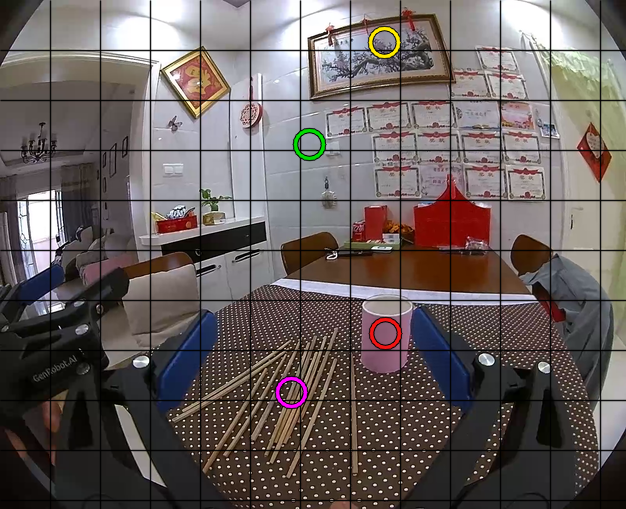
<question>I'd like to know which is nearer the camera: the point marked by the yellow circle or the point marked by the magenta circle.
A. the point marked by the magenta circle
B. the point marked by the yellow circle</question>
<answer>A. the point marked by the magenta circle</answer>
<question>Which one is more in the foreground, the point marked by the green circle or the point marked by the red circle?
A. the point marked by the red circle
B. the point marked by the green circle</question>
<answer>A. the point marked by the red circle</answer>
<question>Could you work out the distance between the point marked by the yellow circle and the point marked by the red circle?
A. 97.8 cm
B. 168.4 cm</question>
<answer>B. 168.4 cm</answer>
